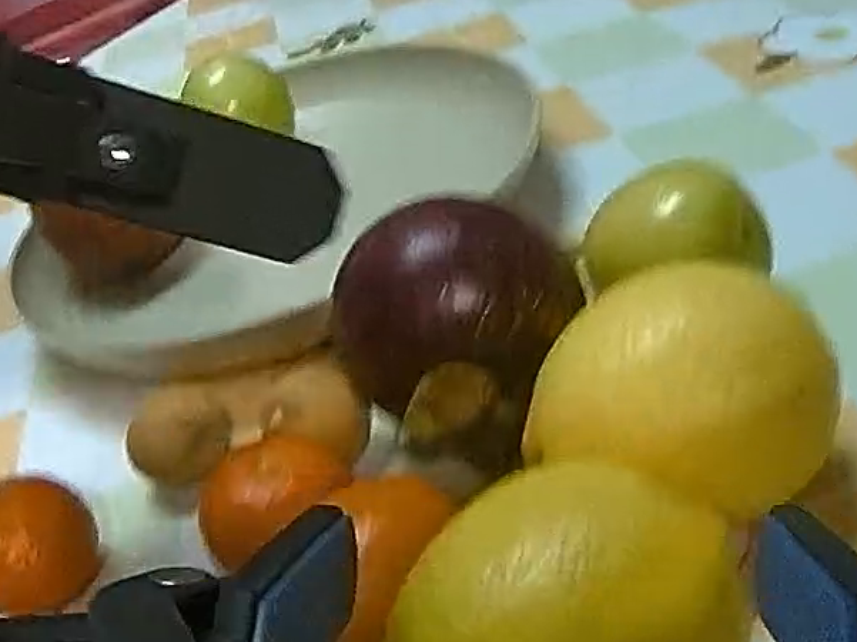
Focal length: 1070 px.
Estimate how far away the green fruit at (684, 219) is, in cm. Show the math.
Physical size ≈ 4.2 cm
Edges: (587, 230), (760, 212)
Apparent size = √((760 − 587)² + (230 − 212)²) = 174 px
Depth = focal length × physical size / apparent size = 1070 × 4.2 / 174 = 25.8 cm
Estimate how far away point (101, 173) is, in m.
0.119
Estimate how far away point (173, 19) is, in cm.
63.9
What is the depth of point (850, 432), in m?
0.231
